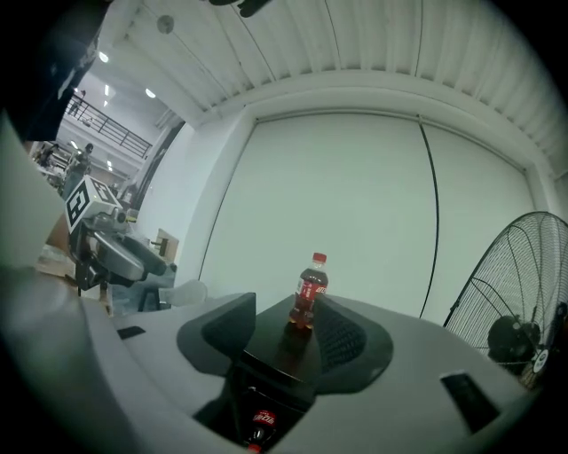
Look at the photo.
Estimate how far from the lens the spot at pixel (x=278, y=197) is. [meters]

0.999

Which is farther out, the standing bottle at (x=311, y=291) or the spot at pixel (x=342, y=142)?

spot at pixel (x=342, y=142)

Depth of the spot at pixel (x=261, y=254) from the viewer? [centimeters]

93.2

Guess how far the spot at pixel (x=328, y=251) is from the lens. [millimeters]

779

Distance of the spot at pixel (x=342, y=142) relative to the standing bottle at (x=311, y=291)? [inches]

44.7

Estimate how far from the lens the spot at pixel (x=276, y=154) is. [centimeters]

112.3

